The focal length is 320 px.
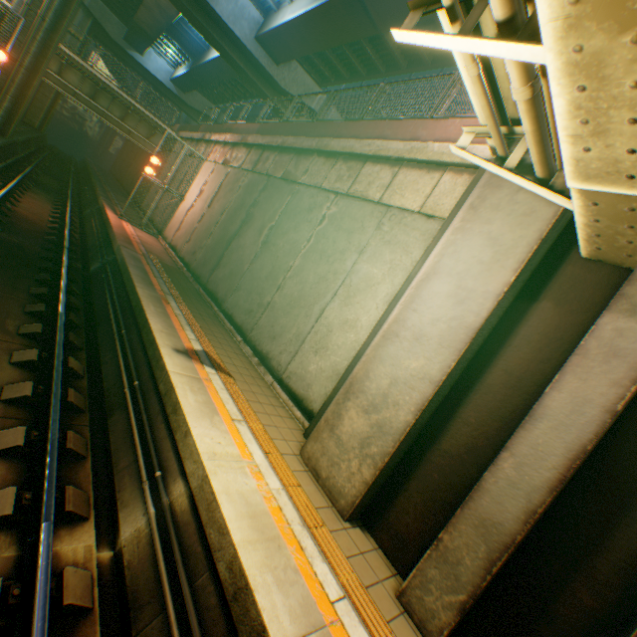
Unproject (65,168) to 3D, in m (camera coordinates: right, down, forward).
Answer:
(-24.19, -14.31, 30.42)

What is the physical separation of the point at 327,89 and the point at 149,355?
102 ft

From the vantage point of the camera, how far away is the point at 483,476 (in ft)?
11.6

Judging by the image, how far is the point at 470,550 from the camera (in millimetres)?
3396

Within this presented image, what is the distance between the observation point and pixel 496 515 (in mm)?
3359

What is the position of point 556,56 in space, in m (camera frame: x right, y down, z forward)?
(1.51, -1.66, 2.02)

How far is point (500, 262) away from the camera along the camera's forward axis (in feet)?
13.9

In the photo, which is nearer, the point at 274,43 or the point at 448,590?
the point at 448,590

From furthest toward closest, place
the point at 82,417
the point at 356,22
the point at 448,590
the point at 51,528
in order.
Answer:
the point at 356,22, the point at 82,417, the point at 448,590, the point at 51,528

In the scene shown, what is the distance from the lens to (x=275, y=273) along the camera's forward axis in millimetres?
9086

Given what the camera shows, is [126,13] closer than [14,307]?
No

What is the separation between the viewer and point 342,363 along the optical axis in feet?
21.0

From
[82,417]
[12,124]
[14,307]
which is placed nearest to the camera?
[82,417]

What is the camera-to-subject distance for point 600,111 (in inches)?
85.7

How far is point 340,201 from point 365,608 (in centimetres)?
780

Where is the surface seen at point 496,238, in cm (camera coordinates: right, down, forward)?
(245, -110, 439)

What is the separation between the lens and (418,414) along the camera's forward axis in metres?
4.25

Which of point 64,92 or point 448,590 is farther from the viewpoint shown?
point 64,92

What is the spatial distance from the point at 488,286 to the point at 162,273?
33.2 feet

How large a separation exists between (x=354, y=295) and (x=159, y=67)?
48.0 meters

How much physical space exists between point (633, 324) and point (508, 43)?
2.84m

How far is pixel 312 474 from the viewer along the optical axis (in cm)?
501

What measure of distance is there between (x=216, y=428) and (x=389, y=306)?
351 centimetres
